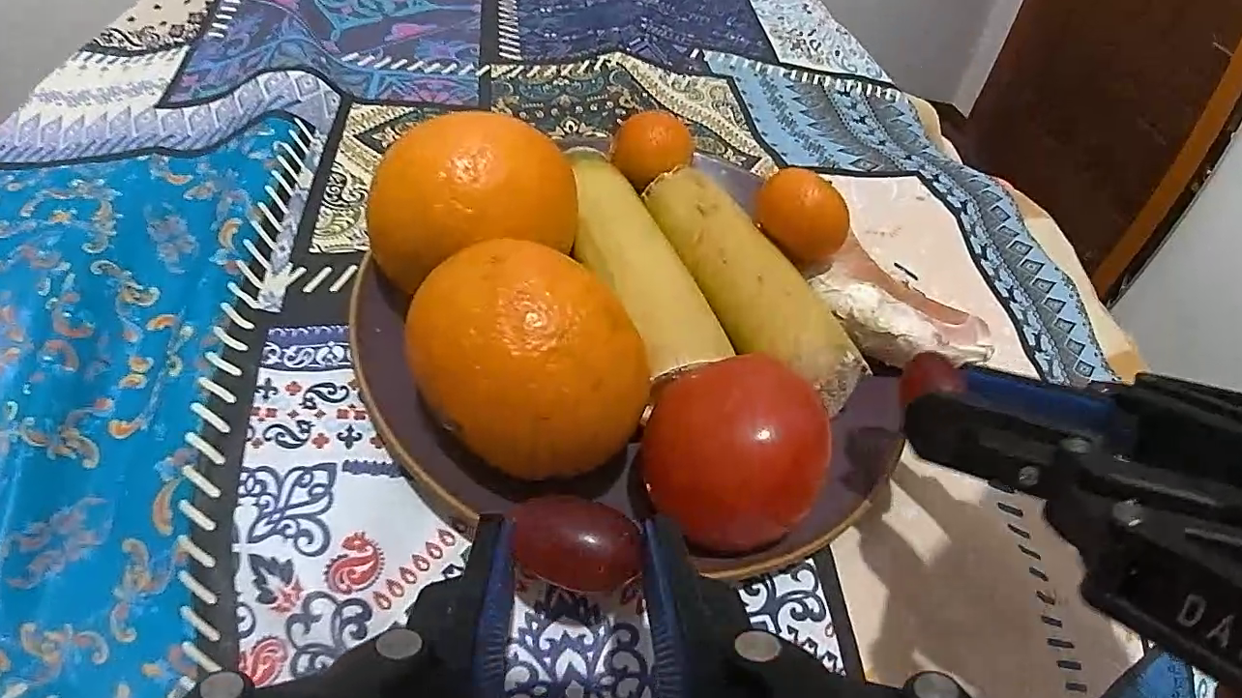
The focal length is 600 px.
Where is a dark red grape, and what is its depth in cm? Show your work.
Pixel: (576, 557)
Edges: (564, 590), (583, 499)
Size in pixels = sqrt((583 - 564)**2 + (590 - 499)**2) = 93 px
Real size ~ 2.2 cm
Depth = focal length * real size / size in pixels = 600 * 2.2 / 93 = 14.2 cm
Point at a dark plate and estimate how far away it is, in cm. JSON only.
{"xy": [378, 378], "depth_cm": 16.4}
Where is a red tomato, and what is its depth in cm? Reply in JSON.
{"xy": [736, 450], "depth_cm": 13.0}
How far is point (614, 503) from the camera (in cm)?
16.3
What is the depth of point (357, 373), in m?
0.164
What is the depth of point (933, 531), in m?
0.174
